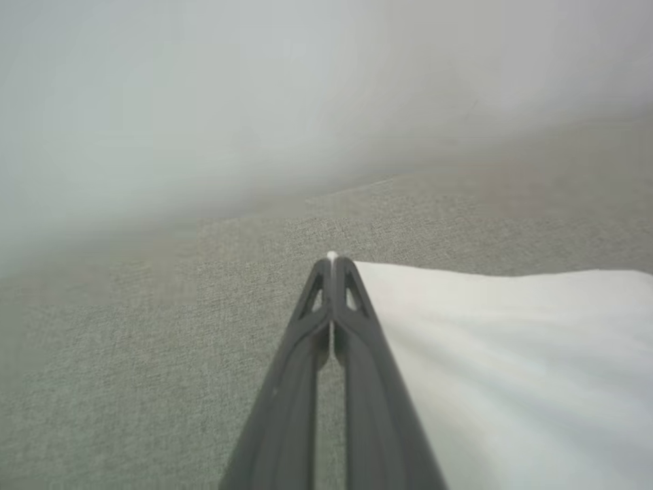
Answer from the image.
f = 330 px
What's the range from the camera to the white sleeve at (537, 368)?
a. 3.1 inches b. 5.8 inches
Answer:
b.
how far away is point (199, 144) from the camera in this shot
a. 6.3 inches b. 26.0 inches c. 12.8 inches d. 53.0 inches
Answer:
c.
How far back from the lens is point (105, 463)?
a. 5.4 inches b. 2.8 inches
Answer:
a.
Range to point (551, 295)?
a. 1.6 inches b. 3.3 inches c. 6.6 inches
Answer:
c.
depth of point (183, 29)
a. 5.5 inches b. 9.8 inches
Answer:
b.
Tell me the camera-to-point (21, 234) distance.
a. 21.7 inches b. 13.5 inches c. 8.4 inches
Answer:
b.
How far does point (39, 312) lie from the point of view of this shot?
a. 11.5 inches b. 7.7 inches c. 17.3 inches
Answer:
b.
